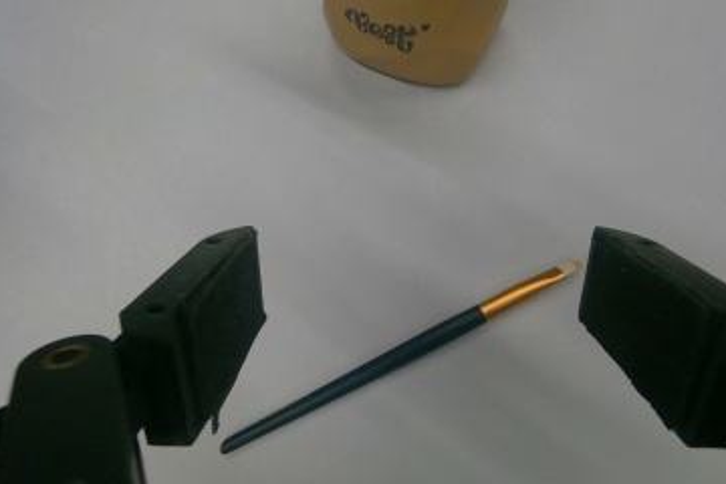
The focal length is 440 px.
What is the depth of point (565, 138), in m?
0.191
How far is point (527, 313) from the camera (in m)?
0.169
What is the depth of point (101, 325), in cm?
18.1
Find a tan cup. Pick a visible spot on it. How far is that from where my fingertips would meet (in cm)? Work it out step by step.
Where the fingertips would meet: at (421, 267), depth ≈ 11.2 cm
Tan cup: at (420, 39), depth ≈ 17.3 cm
Ahead = object depth - fingertip depth = 17.3 - 11.2 = 6.1 cm
Right of the fingertips ≈ 0.5 cm
Down from the fingertips ≈ -8.7 cm
Straight-line distance = √(ahead² + right² + down²) = √(6.1² + 0.5² + (-8.7)²) = 10.6 cm
